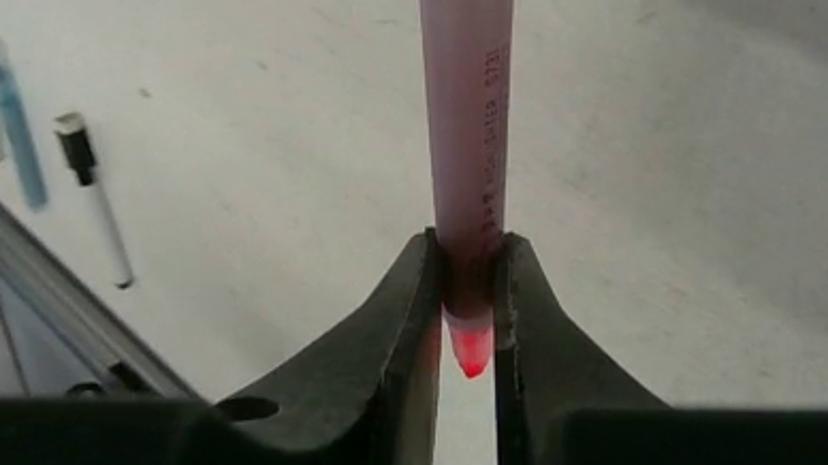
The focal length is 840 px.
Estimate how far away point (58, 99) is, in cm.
46.1
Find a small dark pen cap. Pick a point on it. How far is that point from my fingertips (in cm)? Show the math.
Where the fingertips would meet: pixel (472, 257), depth ≈ 14.9 cm
Small dark pen cap: pixel (73, 139), depth ≈ 44.8 cm
Ahead = object depth - fingertip depth = 44.8 - 14.9 = 29.9 cm
Right of the fingertips ≈ -22.8 cm
Down from the fingertips ≈ -3.0 cm
Straight-line distance = sqrt(ahead^2 + right^2 + down^2) = sqrt(29.9^2 + (-22.8)^2 + (-3.0)^2) = 37.7 cm
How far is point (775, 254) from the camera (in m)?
0.205
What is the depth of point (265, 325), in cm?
40.6
